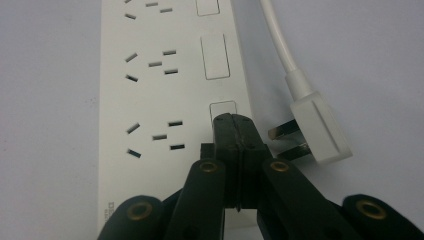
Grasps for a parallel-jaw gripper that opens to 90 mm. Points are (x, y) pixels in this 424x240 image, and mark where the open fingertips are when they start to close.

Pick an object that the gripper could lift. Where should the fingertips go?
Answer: [[270, 84], [342, 199]]

